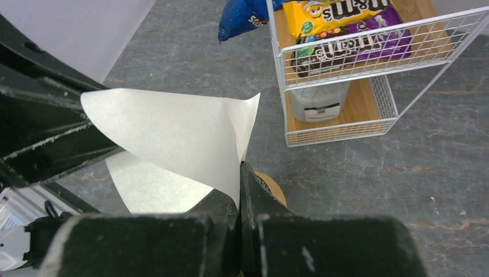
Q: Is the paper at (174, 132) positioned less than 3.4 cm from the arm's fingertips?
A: no
